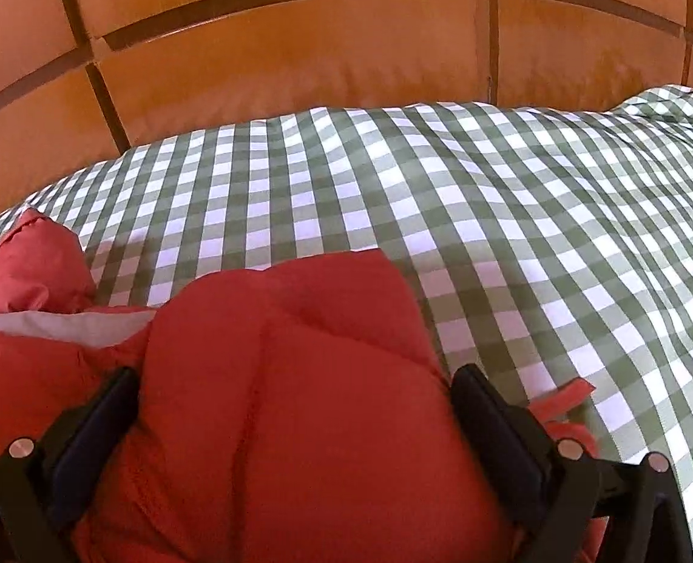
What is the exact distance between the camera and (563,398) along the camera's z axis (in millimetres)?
139

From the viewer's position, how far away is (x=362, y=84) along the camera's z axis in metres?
0.330

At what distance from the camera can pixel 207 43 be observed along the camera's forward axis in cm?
27.0

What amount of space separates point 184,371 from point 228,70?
30.7 centimetres

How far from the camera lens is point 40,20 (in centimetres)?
19.1

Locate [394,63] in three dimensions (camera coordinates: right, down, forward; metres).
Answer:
(0.054, -0.211, 0.316)

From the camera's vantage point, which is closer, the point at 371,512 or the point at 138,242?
the point at 371,512

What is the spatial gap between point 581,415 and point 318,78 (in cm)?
34.1

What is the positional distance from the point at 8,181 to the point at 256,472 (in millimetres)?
491

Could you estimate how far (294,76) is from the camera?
0.314 metres

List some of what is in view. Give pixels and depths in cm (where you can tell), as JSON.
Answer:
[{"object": "hood", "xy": [34, 268]}, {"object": "cloth", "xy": [537, 225], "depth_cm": 22.6}]

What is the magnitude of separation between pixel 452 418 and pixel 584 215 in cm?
21.4

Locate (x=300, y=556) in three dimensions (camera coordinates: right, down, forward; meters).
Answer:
(-0.007, 0.060, 0.064)

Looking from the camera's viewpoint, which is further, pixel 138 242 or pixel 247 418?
pixel 138 242

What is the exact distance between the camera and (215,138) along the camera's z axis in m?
0.315

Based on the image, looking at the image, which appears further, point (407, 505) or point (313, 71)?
point (313, 71)

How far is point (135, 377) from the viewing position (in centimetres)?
9.4

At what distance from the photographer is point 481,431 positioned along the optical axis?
88 mm
